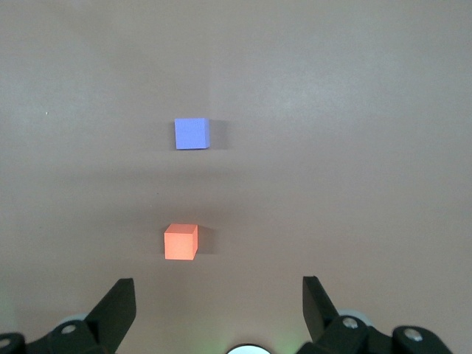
<question>Tell me the width of the blue block @ (x=192, y=130) in the real world. I need it in cm.</question>
<answer>Something like 6.6 centimeters.</answer>
<question>Straight-line distance, the blue block @ (x=192, y=130) to the orange block @ (x=181, y=236) in cm?</question>
<answer>It comes to 22.6 centimeters.</answer>
